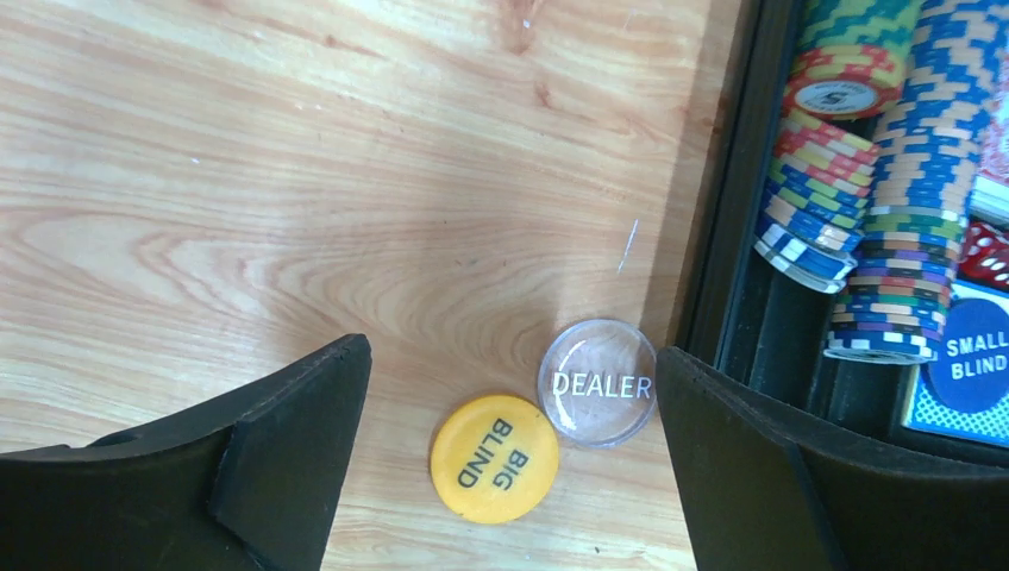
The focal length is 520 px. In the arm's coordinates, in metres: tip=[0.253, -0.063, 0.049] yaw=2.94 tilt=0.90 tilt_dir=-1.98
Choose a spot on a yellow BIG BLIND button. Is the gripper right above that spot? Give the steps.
Yellow BIG BLIND button: pixel (494, 457)
Going straight down, the gripper lands at: (483, 340)
Error right in the picture ≈ 0.005 m
Error up in the picture ≈ -0.043 m
Picture right, in the arm's axes = (cos(yaw), sin(yaw)) = (cos(2.94), sin(2.94)) = (-0.980, 0.200)
Picture up, in the arm's axes = (-sin(yaw), cos(yaw)) = (-0.200, -0.980)
Move = error right * picture right + error up * picture up = 0.005 * (-0.980, 0.200) + (-0.043) * (-0.200, -0.980) = (0.004, 0.043) m
Target = tip + move = (0.253, -0.063) + (0.004, 0.043) = (0.257, -0.020) m
Distance to move = sqrt(0.004^2 + 0.043^2) = 0.043 m
Lined up (within 0.02 m)? 0.043 >= 0.02, so no
